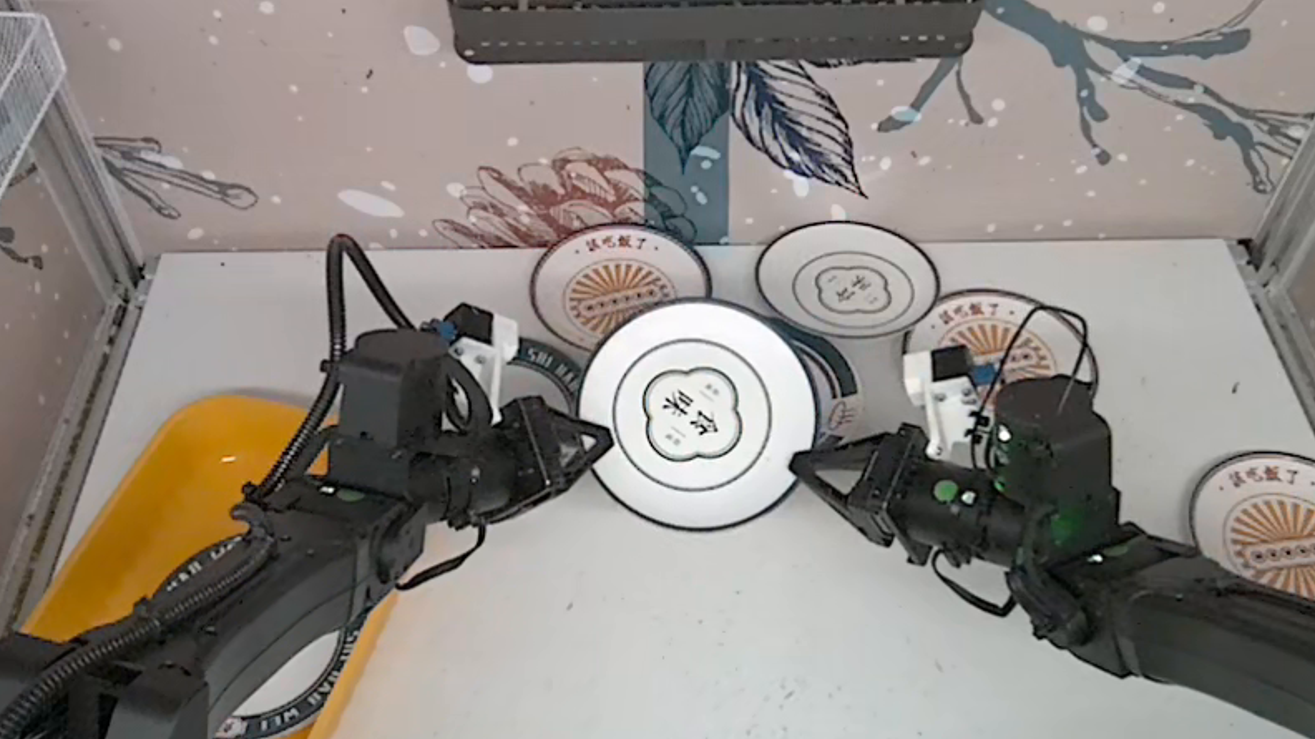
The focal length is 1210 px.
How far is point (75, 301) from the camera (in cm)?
121.6
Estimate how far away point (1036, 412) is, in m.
0.714
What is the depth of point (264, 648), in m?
0.572
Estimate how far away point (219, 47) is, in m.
1.084
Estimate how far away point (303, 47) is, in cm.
108.8
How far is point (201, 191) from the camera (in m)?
1.208
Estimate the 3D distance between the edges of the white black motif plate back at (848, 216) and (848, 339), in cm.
14.9
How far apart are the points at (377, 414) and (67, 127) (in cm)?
61.5
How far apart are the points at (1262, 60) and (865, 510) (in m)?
0.634
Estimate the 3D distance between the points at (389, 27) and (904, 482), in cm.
62.0
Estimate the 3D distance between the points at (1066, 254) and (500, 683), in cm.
71.8
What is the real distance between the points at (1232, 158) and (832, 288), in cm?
41.3
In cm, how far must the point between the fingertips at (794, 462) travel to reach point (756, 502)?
4.1
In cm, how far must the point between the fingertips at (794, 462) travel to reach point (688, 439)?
7.9
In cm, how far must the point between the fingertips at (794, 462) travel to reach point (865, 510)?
9.7
